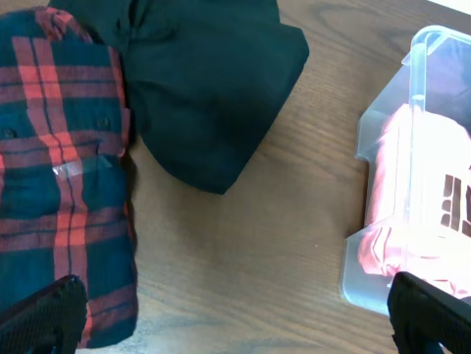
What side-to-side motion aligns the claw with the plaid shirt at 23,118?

Left: 17.7 cm.

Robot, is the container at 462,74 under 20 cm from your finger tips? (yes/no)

No.

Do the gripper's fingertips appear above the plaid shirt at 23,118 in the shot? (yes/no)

No.

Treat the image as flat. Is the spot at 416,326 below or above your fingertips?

Below.

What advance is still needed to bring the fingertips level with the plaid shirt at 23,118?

19.3 cm.

